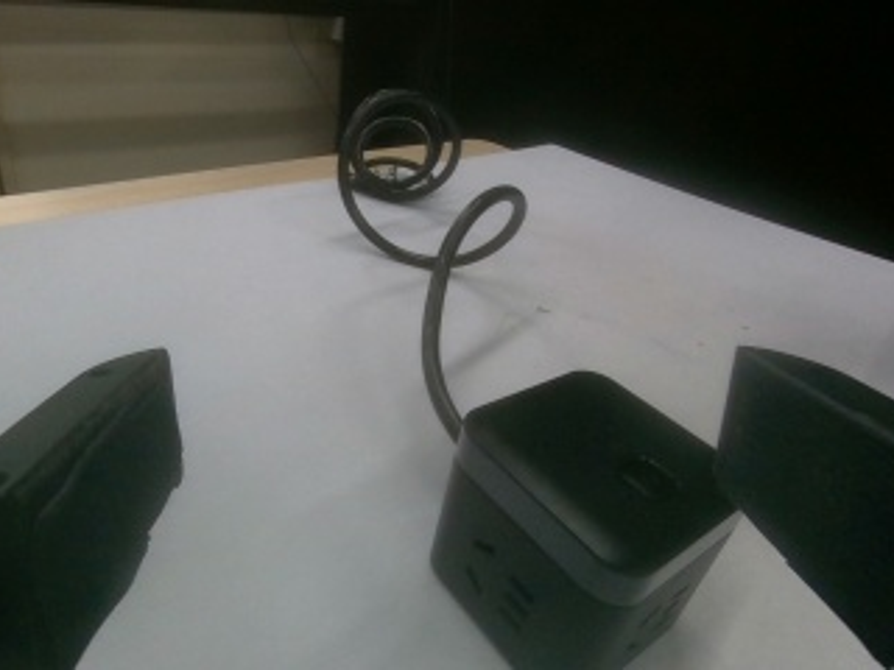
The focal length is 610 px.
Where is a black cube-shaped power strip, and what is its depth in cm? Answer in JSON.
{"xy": [588, 523], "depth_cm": 13.5}
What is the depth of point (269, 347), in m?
0.28
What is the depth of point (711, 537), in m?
0.14
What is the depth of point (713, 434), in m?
0.27
